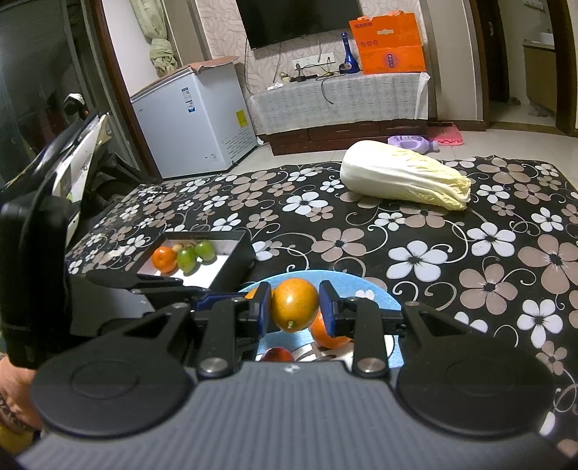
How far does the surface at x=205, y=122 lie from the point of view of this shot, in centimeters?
Close to 178.0 centimeters.
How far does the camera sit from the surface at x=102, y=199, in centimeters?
Somewhere near 115.5 centimeters.
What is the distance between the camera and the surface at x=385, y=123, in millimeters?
Depth: 1572 millimeters.
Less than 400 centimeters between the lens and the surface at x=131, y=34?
yep
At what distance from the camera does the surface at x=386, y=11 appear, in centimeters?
Its depth is about 139.4 centimeters.
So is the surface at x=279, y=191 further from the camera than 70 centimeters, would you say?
nope
